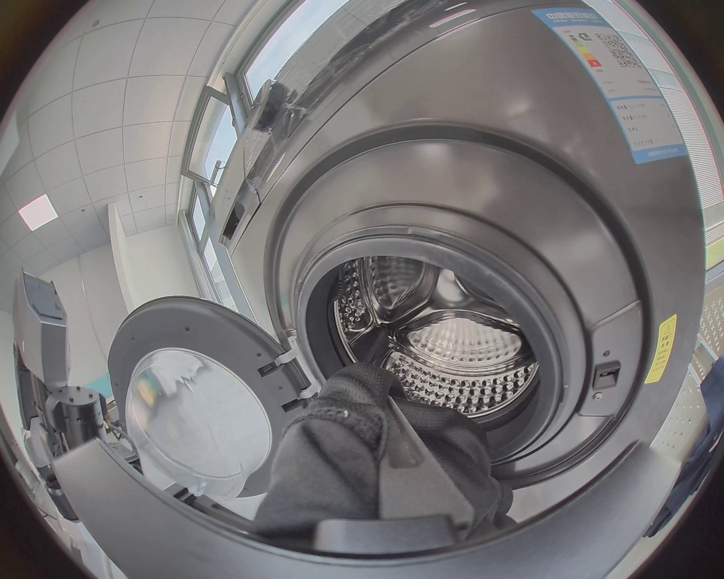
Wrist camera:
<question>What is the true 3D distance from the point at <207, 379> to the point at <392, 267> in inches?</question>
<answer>Approx. 18.0 in</answer>
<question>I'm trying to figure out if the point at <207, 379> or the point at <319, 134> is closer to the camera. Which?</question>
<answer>The point at <319, 134></answer>
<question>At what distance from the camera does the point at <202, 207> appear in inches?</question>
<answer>Approx. 82.1 in</answer>
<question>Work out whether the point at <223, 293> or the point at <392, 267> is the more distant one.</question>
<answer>The point at <223, 293></answer>
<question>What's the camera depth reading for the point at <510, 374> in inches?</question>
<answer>Approx. 14.0 in</answer>
